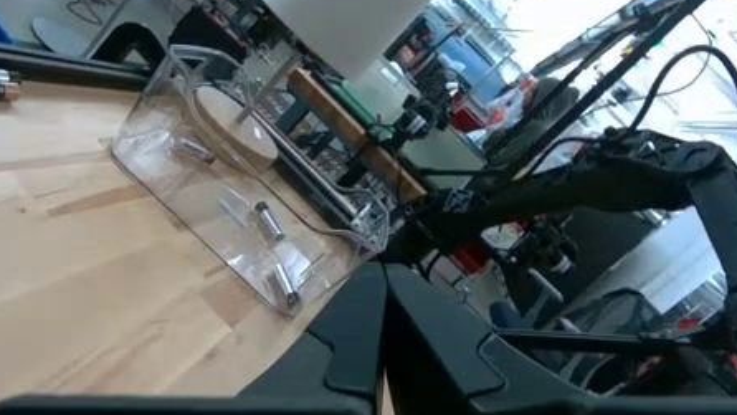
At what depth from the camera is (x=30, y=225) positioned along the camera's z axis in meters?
0.324

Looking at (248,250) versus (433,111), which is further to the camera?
(433,111)

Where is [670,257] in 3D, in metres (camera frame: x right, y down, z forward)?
(1.921, 0.315, 3.514)

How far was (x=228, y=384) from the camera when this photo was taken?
35.8cm

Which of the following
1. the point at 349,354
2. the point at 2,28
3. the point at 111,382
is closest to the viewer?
the point at 349,354

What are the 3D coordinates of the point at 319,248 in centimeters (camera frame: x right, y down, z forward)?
(-6.2, 5.1, 66.8)

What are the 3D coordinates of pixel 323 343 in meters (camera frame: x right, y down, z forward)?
(-0.006, 0.018, 0.071)

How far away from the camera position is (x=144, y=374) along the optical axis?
1.013ft

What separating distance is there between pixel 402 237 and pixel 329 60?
285 mm

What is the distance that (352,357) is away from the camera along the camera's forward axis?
6.7cm

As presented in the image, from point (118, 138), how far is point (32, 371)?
0.258m

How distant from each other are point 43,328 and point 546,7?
511.0 cm

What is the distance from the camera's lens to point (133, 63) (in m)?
0.637

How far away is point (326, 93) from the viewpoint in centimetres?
199.4

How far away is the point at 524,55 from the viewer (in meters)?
4.657

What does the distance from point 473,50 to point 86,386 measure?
4.781m

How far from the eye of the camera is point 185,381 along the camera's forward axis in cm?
33.0

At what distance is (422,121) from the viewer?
6.197ft

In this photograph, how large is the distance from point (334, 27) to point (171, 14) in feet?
13.919

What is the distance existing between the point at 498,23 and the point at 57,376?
4.861 m

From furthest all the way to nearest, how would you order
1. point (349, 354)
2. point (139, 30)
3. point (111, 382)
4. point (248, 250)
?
point (139, 30)
point (248, 250)
point (111, 382)
point (349, 354)

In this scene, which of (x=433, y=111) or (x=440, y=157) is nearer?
(x=433, y=111)

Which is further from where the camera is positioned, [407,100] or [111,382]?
[407,100]
